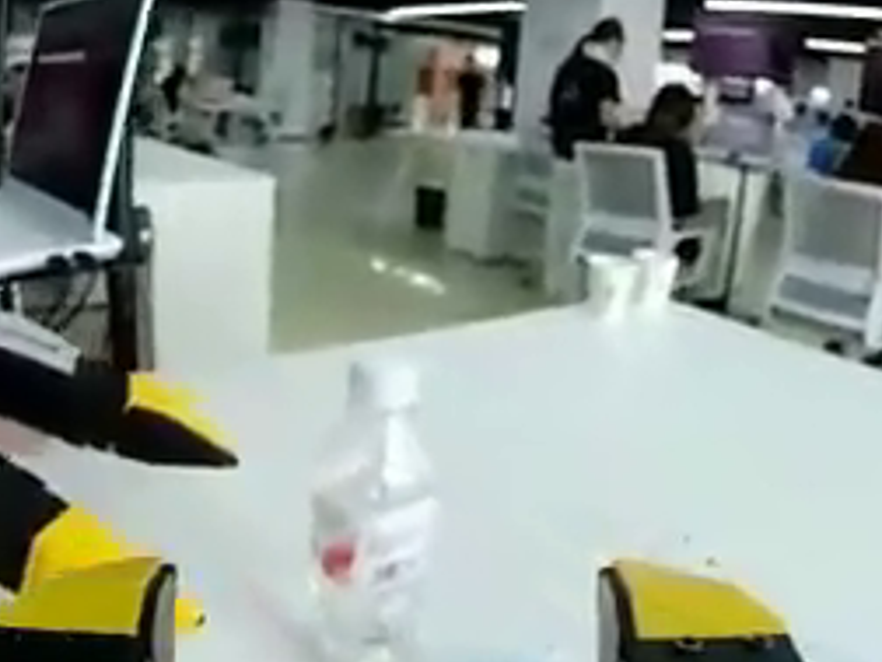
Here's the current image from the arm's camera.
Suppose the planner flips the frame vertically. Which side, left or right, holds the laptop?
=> Left
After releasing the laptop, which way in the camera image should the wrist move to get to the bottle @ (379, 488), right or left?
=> Right
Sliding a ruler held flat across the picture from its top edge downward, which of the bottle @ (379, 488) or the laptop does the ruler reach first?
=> The laptop
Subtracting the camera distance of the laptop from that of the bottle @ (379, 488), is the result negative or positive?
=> Negative
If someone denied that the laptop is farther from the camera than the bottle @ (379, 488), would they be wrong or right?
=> Wrong
